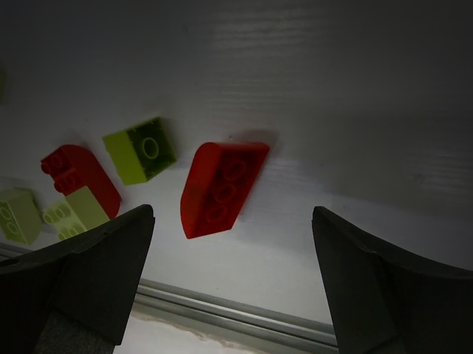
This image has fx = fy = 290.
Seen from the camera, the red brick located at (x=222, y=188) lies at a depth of 154 mm.
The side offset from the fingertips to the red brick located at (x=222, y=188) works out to 5 mm left.
